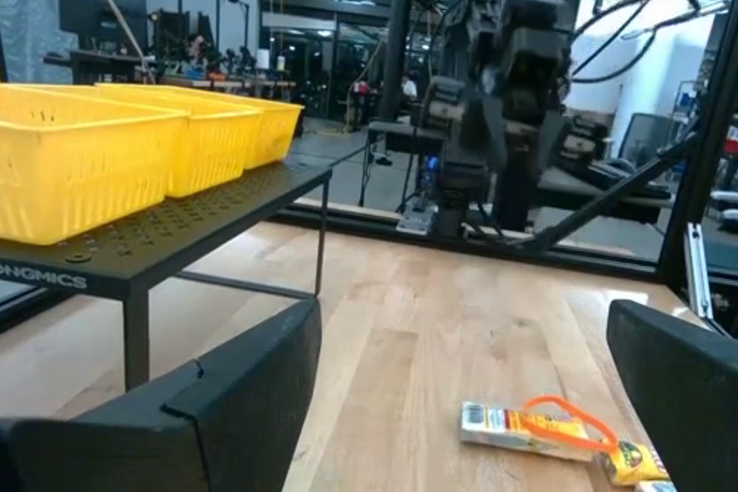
How far sideways must you move the gripper to be aligned with the yellow packet located at (632, 464)?
(a) 13.5 centimetres to the right
(b) 13.5 centimetres to the left
a
TCP to the yellow basket located at (58, 156), side/vertical/depth components?
(a) 16.5 centimetres to the right, 1.8 centimetres up and 10.1 centimetres forward
(b) 16.5 centimetres to the left, 1.8 centimetres up and 10.1 centimetres forward
b
Are my finger tips less than 50 centimetres off from the barcode located at (475, 410)?
(a) No
(b) Yes
b
Along the tool's pointing axis, how far past the tip is the yellow packet located at (632, 464)?
(a) 40.8 centimetres
(b) 9.7 centimetres
(c) 15.7 centimetres
(d) 25.3 centimetres
c
Measure how far the yellow packet located at (632, 464) sits above or below the gripper's centerline in the wrist view.
(a) 20.7 centimetres up
(b) 20.7 centimetres down
b
